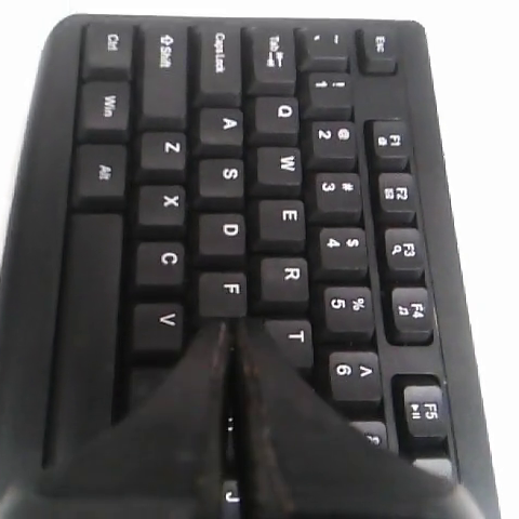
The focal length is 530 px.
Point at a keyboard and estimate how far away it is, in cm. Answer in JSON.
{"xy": [229, 167], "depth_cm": 17.3}
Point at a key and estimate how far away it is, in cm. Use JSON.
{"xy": [100, 164], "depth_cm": 17.2}
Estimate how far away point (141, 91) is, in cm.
18.1
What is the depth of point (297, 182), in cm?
17.2
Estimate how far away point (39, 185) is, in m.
0.173
